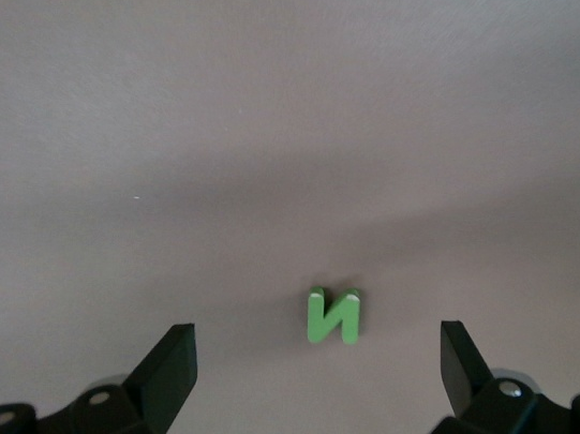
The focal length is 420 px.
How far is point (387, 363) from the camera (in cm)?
25.8
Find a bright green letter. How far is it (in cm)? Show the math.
Pixel: (344, 313)
Edge pixels: (307, 314), (358, 316)
Size in the image = √((358 - 307)² + (316 - 314)²) = 51 px
Actual size ≈ 2.9 cm
Depth = focal length × actual size / size in the image = 420 × 2.9 / 51 = 23.9 cm
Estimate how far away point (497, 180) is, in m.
0.23
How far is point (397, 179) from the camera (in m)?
0.23
